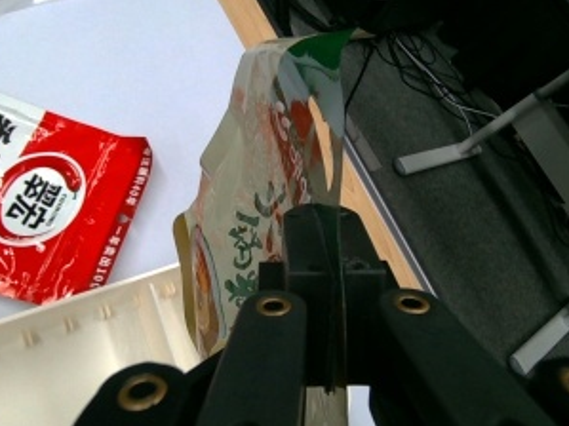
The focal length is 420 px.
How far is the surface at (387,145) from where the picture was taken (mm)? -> 1569 millimetres
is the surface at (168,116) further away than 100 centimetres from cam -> No
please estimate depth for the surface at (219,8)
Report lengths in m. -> 0.499 metres
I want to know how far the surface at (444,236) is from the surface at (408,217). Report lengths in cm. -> 16.2 centimetres
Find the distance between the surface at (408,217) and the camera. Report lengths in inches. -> 57.7 inches
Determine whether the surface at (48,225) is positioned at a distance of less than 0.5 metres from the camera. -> Yes
